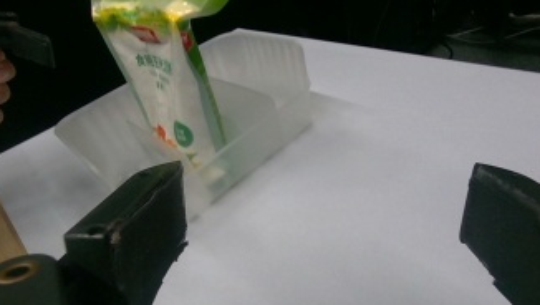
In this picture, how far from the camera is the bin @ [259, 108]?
about 38.4cm

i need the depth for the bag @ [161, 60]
about 32.4cm

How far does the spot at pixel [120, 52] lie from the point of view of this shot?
about 35.9cm

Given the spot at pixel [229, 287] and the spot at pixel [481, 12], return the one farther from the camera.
the spot at pixel [481, 12]

